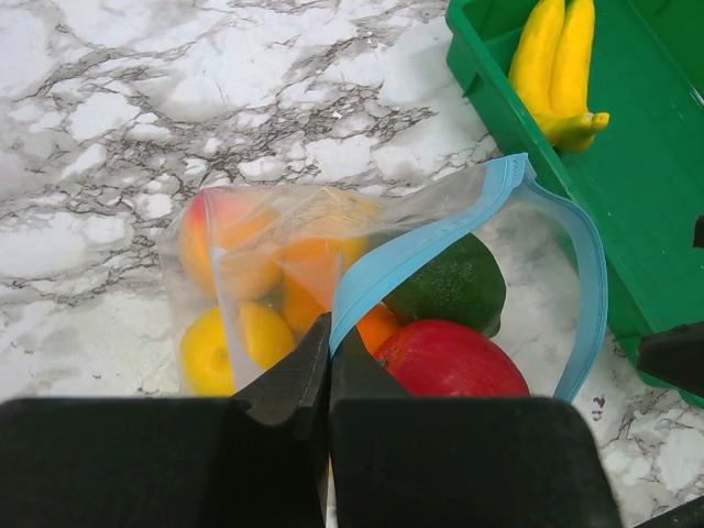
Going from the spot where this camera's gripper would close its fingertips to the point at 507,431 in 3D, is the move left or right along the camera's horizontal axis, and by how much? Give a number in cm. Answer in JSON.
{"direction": "right", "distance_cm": 1.8}

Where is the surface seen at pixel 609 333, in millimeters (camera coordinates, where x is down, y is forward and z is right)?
(55, 361, 215)

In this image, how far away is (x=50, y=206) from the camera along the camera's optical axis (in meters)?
0.344

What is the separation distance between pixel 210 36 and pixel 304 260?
0.265 metres

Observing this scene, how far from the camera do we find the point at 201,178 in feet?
1.184

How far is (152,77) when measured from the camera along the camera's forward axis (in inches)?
14.89

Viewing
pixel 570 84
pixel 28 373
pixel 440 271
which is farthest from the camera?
pixel 570 84

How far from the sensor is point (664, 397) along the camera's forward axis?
35.4cm

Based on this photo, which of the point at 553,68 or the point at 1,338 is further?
the point at 553,68

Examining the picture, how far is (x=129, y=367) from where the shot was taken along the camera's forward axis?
0.322m

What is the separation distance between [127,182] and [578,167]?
1.300ft

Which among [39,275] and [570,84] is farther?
[570,84]

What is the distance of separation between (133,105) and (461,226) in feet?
1.153

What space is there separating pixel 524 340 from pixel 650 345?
23.8 cm

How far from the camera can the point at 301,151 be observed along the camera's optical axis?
375 mm

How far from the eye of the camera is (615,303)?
33.3cm

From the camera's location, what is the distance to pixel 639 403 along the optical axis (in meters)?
0.352

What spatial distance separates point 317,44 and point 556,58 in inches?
8.60

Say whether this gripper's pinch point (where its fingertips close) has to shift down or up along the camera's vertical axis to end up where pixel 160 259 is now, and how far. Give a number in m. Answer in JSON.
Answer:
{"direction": "up", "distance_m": 0.027}

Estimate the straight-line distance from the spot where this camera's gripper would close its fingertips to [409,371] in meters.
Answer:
0.048

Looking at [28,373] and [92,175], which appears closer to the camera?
[28,373]

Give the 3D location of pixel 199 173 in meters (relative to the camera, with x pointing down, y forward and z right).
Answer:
(-0.081, 0.362, -0.131)

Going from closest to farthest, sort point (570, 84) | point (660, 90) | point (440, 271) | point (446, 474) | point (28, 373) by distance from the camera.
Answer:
point (446, 474) → point (440, 271) → point (28, 373) → point (570, 84) → point (660, 90)

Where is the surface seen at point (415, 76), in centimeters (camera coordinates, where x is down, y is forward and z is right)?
(-18.1, 40.3, 5.6)

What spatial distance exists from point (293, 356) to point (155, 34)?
40.6 cm

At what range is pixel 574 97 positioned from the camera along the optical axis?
372mm

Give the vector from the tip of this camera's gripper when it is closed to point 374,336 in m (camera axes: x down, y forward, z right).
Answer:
(0.018, 0.088, 0.017)
